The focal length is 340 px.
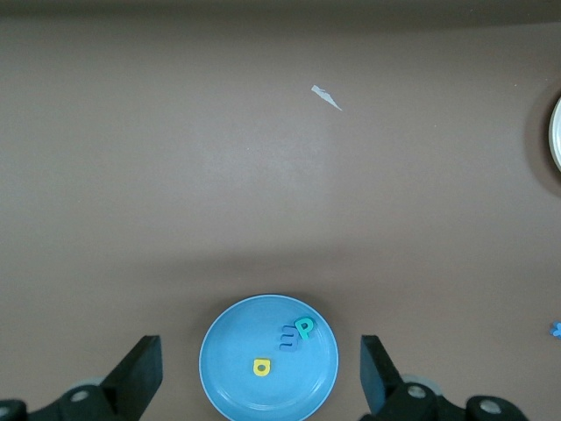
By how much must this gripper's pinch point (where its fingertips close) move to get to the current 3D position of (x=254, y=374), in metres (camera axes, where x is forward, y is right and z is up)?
(0.334, -0.032, -0.173)

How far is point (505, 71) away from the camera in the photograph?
0.512m

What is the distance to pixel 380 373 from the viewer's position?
0.118 metres

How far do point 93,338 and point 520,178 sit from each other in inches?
26.92

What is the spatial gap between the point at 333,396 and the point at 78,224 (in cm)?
45.3

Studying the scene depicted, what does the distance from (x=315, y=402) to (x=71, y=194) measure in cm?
45.9

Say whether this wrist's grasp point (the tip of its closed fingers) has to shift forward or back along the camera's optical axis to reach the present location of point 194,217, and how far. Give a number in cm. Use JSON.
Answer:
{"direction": "forward", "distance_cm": 32.5}

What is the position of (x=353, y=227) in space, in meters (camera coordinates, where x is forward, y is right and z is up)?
(0.507, 0.105, -0.020)

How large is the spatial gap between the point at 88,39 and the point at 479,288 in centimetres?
68.0

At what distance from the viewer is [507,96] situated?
51.4 cm

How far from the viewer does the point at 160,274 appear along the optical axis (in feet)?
1.606

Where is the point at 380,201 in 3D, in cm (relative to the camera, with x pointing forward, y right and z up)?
(50.8, 14.6, 1.9)

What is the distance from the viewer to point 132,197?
1.582ft

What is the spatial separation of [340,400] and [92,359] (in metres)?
0.373

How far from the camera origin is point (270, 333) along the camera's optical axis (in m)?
0.498

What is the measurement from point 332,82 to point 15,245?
1.665 ft

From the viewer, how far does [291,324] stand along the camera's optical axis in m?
0.500

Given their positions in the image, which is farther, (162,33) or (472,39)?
(472,39)

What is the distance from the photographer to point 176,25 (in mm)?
477

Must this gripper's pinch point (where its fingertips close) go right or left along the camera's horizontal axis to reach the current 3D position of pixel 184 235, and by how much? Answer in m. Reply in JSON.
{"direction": "left", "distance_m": 0.132}

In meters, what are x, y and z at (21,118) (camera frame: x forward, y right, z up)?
(0.467, -0.363, 0.132)

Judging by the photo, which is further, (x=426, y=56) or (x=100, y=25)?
(x=426, y=56)

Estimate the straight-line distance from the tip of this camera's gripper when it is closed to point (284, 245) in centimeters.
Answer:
33.7

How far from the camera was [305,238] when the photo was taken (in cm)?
50.2
